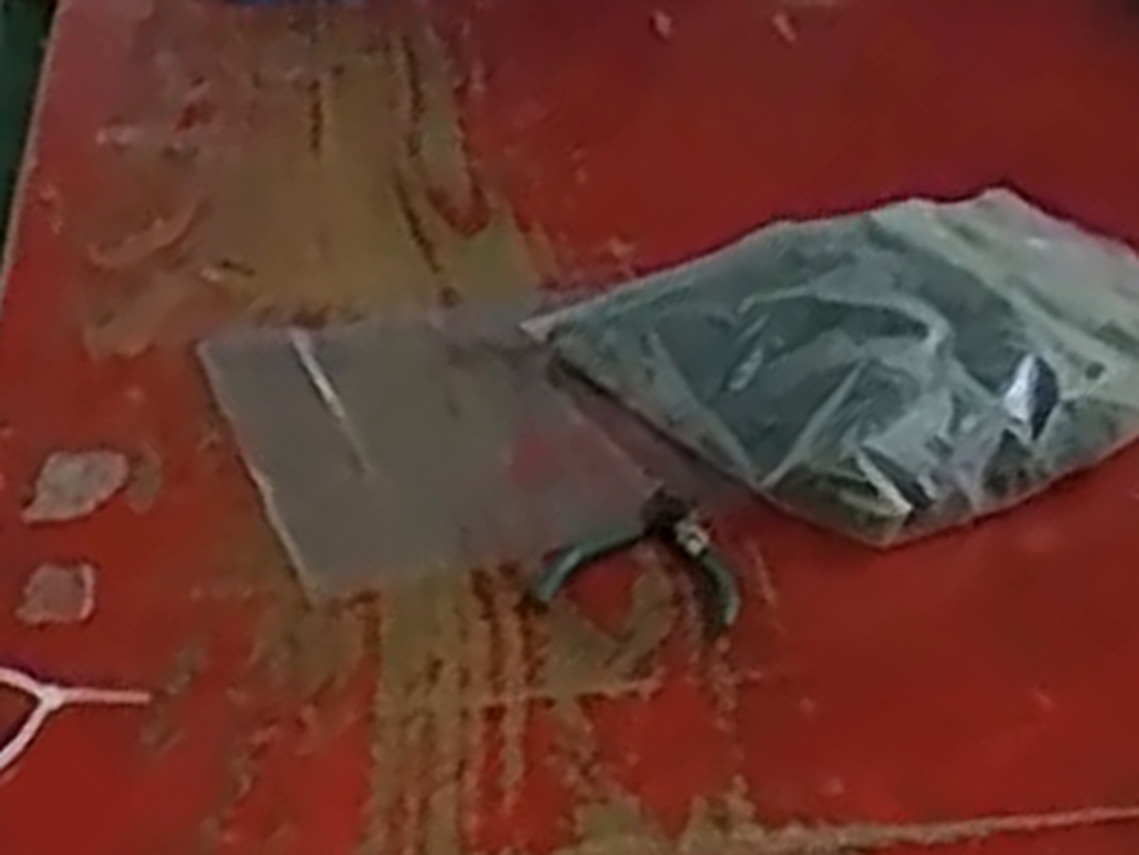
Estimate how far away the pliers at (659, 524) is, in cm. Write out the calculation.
Opposite edges: (534, 580), (741, 608)
Physical size across the line of sight ~ 10.3 cm
Size in pixels = sqrt((741 - 534)**2 + (608 - 580)**2) = 209 px
Focal length ~ 2100 px
Depth = focal length * physical size / size in pixels = 2100 * 10.3 / 209 = 103.5 cm
